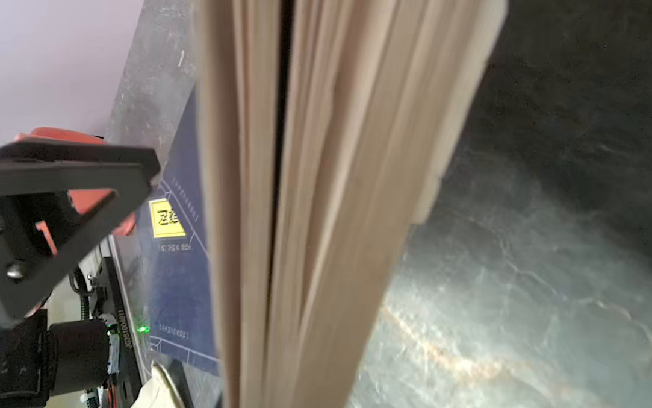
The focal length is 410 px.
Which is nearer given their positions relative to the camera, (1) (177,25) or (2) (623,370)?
(2) (623,370)

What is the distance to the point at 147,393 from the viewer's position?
1.098 feet

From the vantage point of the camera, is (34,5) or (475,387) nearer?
(475,387)

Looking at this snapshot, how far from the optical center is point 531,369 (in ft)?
0.506

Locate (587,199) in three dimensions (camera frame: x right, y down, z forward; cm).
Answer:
(8.1, -0.2, 14.3)

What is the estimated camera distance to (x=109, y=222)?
0.583 ft

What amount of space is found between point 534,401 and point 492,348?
0.058ft

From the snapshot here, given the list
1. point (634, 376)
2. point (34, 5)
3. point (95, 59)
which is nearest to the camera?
point (634, 376)

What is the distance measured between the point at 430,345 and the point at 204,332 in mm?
167

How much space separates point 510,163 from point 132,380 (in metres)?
0.384

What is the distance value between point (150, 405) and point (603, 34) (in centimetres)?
36.6

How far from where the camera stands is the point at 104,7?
0.472m

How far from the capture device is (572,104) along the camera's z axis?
0.145 m

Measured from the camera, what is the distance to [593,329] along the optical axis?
0.467ft

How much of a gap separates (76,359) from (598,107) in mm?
435

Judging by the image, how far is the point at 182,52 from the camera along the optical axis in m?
0.367

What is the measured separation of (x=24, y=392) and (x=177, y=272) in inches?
6.63

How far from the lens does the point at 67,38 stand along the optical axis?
47.0cm

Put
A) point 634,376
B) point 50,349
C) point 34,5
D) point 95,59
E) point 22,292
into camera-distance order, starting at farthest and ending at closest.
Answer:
1. point 95,59
2. point 34,5
3. point 50,349
4. point 22,292
5. point 634,376

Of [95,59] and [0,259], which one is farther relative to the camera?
[95,59]

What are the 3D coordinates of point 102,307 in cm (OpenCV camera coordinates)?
(-26.6, 11.4, 46.2)

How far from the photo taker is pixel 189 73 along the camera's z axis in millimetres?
352

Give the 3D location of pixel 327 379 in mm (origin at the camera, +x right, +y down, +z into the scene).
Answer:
(0, 24, 64)
